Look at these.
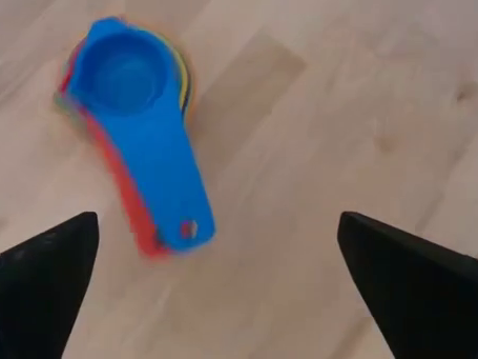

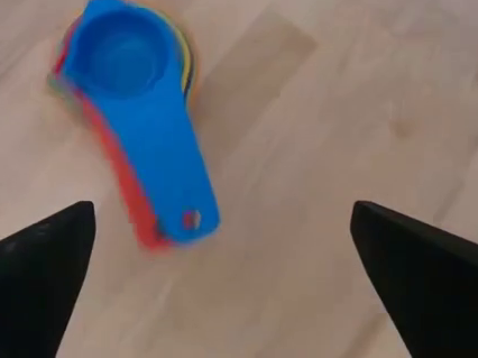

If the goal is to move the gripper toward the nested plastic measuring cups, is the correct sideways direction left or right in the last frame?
Left.

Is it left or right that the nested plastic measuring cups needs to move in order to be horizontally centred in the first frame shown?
Right.

